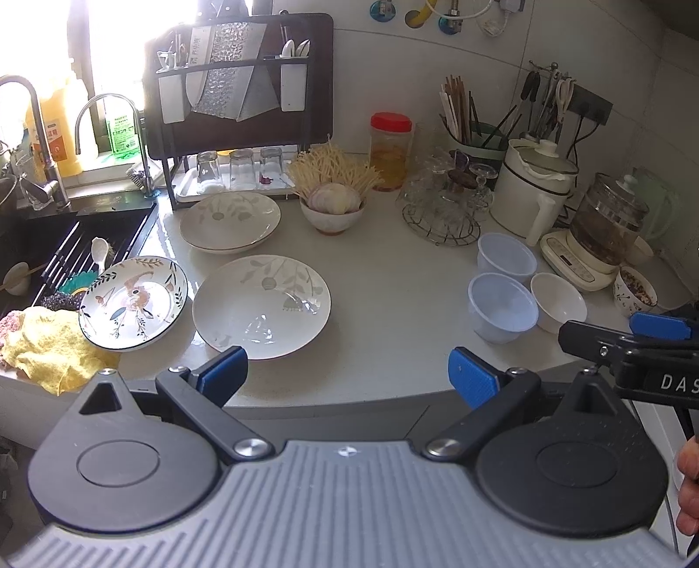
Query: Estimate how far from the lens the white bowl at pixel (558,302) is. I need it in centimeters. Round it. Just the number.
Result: 51
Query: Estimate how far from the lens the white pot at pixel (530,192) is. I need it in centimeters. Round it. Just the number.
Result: 60
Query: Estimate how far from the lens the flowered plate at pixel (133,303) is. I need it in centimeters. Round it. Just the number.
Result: 42
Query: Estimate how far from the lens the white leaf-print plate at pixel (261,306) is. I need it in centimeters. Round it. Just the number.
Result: 45
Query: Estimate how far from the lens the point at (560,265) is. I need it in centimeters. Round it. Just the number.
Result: 56
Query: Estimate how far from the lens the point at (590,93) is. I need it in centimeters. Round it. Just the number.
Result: 68
